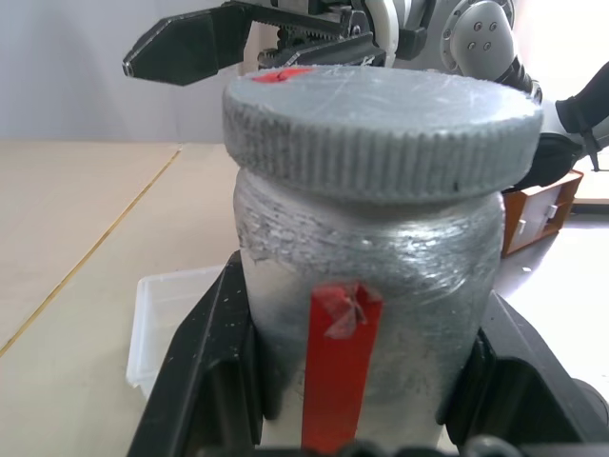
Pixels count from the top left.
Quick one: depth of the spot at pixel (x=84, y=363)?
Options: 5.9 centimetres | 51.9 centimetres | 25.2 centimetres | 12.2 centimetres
25.2 centimetres

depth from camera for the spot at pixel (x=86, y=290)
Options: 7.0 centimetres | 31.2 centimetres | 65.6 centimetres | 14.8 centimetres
31.2 centimetres

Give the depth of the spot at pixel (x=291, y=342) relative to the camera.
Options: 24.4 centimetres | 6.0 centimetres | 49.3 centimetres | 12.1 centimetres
6.0 centimetres

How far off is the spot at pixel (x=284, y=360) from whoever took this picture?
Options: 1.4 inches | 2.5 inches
2.5 inches

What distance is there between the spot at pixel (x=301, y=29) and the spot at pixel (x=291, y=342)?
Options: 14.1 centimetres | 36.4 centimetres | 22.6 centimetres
14.1 centimetres

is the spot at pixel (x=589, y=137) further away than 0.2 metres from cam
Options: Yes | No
Yes

